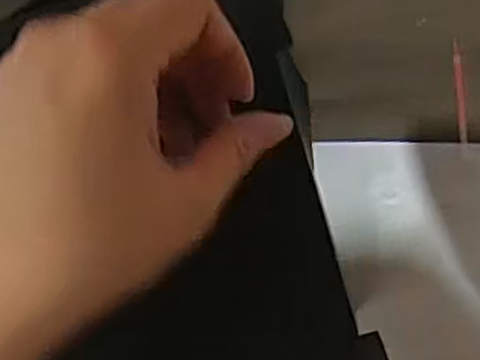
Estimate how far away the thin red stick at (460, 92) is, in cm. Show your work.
Endpoints: (455, 39), (464, 145)
Physical size ~ 9.0 cm
Size in the image = sqrt((464 - 455)**2 + (145 - 39)**2) = 106 px
Focal length ~ 770 px
Depth = focal length * physical size / size in the image = 770 * 9.0 / 106 = 65.4 cm
